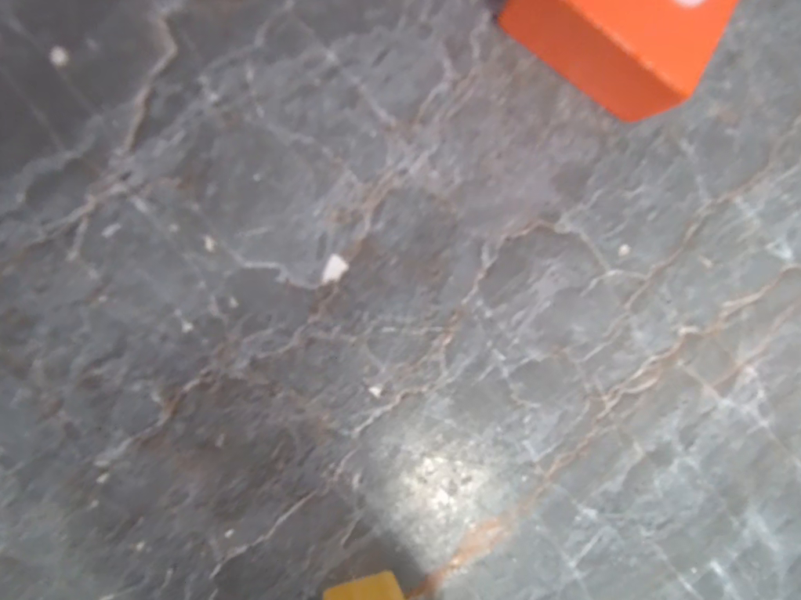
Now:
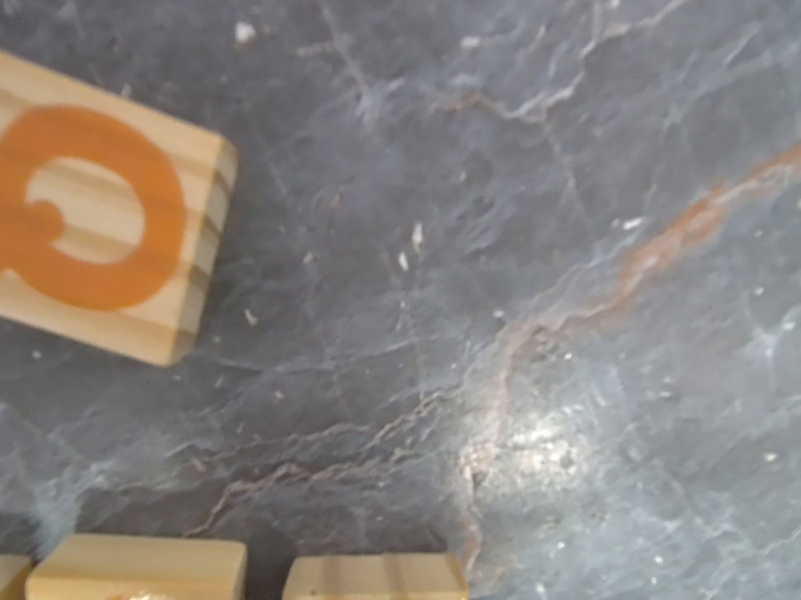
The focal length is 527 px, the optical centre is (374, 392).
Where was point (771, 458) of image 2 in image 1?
out of view
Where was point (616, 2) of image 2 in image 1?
[230, 533]
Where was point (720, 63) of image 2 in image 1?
[337, 545]
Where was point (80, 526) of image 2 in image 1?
out of view
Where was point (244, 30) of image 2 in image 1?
out of view
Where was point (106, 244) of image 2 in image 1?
out of view
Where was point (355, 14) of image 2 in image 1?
out of view
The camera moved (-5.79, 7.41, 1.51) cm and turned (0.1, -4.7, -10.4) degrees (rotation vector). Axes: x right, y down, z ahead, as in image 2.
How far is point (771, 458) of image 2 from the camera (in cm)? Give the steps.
Same point in image 1: out of view, so can't triangulate
Estimated depth ≈ 9.9 cm
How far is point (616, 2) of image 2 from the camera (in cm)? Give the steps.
Same point in image 1: (230, 533)
Lens distortion: small, but non-square pixels can throw off triangulation
Estimated depth ≈ 7.9 cm
